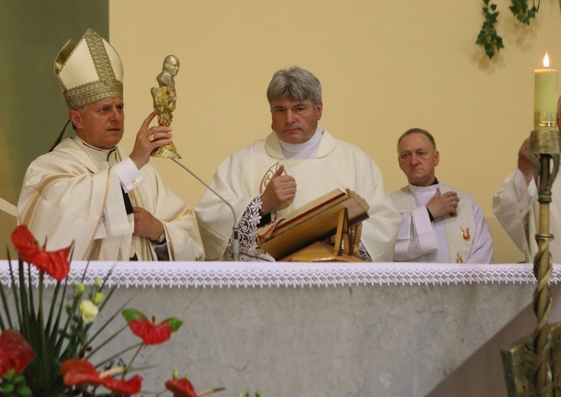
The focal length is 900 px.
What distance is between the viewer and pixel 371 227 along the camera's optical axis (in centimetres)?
467

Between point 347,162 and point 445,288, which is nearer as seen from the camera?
point 445,288

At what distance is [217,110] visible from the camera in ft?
21.1

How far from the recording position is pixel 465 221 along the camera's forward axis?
231 inches

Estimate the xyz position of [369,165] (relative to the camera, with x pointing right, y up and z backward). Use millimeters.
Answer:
(500, 187, -5047)

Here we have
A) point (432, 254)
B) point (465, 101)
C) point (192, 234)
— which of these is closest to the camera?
point (192, 234)

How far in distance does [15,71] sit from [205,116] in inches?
52.6

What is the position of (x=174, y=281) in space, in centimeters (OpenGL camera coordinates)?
(-36, -28, -302)

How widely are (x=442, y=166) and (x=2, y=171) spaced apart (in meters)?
3.15

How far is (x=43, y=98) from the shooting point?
5.93 metres

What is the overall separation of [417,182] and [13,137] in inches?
105

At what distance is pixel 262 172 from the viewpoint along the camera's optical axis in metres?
4.93

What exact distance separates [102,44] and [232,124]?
1.92 m

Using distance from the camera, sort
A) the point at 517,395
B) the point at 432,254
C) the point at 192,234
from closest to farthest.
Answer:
1. the point at 517,395
2. the point at 192,234
3. the point at 432,254

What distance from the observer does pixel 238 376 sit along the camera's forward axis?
3107 mm

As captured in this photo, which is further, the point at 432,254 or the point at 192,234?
the point at 432,254

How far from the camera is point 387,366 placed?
3227mm

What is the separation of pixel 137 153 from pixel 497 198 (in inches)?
85.7

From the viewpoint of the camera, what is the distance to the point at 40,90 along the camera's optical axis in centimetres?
592

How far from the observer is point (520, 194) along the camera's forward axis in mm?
4969

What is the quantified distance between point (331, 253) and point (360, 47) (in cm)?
326

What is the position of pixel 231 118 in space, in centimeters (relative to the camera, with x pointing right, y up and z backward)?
(-35, 57, -645)

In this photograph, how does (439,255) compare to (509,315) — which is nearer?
(509,315)
